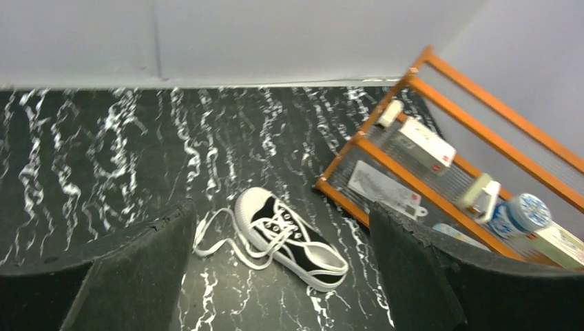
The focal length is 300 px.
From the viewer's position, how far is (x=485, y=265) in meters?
0.069

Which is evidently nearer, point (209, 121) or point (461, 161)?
point (461, 161)

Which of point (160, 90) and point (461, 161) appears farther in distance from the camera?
point (160, 90)

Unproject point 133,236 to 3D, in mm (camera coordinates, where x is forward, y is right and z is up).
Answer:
(93, -48, -21)

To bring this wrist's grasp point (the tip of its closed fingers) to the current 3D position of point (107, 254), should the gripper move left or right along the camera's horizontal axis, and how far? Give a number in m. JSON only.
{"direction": "left", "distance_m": 0.045}

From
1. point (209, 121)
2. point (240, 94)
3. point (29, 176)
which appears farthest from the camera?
point (240, 94)

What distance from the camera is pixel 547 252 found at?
0.541 m

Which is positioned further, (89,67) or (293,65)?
(293,65)

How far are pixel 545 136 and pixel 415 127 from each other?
0.655 ft

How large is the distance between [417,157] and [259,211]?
1.049 ft

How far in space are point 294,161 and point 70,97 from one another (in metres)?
0.488

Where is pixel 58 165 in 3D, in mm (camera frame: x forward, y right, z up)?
(540, -418, 6)

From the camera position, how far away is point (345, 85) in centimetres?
85.0

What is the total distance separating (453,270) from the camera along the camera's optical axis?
0.242ft

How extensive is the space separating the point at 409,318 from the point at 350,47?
2.536 feet

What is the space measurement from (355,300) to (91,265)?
1.920ft

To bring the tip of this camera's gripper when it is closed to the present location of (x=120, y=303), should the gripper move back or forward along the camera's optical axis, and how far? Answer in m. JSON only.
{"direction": "back", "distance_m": 0.069}

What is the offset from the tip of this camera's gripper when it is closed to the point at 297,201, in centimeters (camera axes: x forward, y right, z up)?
(49.0, 2.6, -5.3)

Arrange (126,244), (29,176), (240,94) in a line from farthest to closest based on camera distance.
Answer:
(240,94), (29,176), (126,244)

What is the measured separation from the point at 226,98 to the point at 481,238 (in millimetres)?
604

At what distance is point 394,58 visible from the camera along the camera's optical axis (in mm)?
860

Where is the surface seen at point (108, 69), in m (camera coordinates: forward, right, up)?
(0.624, -0.377, 0.210)

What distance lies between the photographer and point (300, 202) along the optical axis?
0.640 m

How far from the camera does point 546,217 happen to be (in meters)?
0.499

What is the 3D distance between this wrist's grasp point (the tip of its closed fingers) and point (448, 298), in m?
0.087

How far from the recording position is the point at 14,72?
1.893 ft

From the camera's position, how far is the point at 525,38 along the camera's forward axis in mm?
683
